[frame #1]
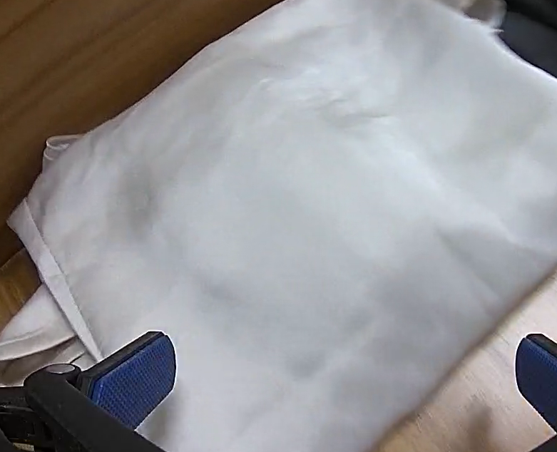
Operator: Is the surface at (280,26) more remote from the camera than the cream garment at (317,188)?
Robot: yes
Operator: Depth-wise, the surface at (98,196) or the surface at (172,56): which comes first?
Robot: the surface at (98,196)
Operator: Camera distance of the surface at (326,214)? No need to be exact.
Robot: 21 cm
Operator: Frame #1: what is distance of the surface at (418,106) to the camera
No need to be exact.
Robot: 23 cm
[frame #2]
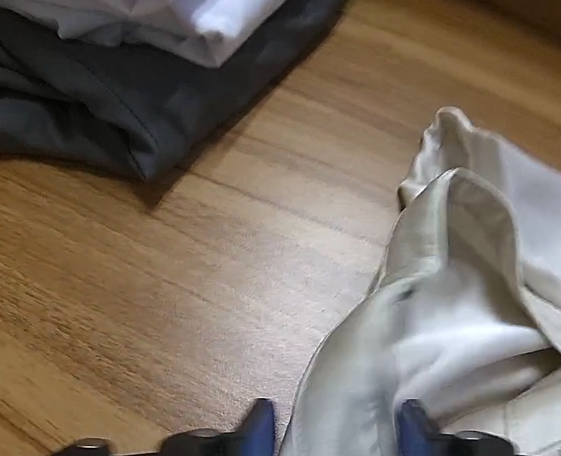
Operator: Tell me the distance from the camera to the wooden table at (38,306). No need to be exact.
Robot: 24 cm
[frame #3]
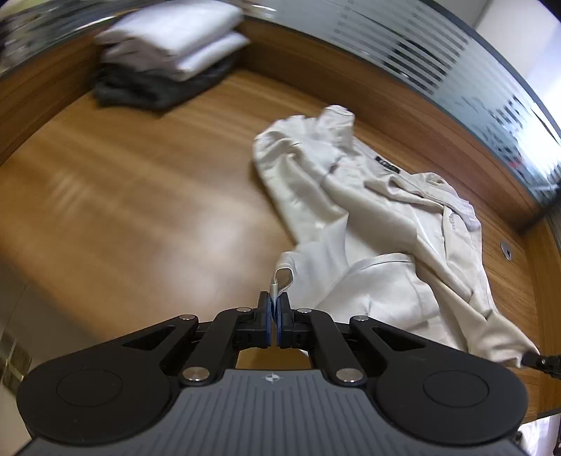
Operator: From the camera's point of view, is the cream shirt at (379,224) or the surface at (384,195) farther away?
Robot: the surface at (384,195)
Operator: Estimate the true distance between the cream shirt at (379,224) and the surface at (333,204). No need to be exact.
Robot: 7 cm
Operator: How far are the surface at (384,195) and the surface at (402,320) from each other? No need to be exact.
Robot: 23 cm
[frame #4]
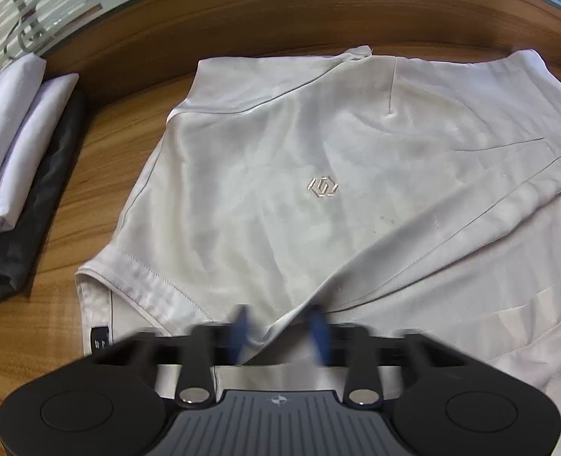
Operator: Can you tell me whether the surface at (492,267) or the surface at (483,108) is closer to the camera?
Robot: the surface at (492,267)
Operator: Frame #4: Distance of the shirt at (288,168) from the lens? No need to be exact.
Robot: 22 cm
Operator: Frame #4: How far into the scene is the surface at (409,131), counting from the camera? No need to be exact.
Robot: 22 cm
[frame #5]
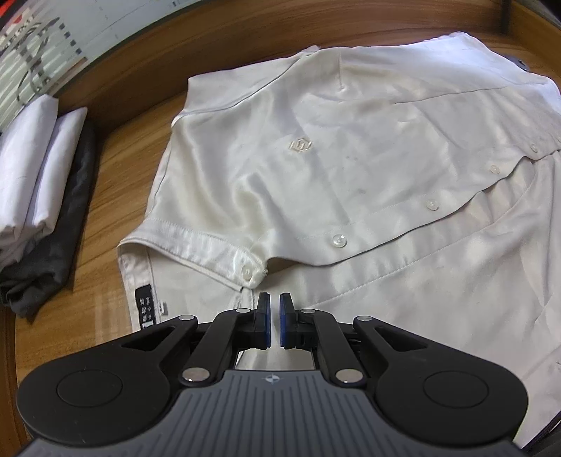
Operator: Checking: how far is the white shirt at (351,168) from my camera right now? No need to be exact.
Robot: 22 cm
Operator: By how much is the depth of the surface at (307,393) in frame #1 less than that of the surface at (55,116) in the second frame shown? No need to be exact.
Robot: 9 cm
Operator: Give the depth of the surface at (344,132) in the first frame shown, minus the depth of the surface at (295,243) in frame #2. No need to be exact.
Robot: -5 cm
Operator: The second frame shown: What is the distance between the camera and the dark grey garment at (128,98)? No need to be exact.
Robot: 26 cm
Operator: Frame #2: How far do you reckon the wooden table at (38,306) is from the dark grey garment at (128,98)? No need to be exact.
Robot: 11 cm
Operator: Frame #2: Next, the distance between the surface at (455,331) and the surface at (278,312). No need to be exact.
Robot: 9 cm
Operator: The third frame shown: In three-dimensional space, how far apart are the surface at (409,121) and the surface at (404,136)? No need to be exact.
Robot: 4 cm
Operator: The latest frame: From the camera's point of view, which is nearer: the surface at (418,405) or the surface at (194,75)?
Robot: the surface at (418,405)
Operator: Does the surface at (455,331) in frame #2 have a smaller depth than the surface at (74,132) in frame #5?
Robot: yes
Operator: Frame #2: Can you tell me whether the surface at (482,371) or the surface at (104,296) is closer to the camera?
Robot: the surface at (482,371)
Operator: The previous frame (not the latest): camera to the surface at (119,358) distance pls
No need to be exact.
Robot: 8 cm
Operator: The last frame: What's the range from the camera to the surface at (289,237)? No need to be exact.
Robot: 20 cm
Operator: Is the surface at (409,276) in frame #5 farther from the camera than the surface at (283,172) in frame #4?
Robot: no
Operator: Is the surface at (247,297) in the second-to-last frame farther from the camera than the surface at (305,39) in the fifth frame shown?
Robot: no
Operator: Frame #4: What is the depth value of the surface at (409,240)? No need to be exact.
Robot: 18 cm
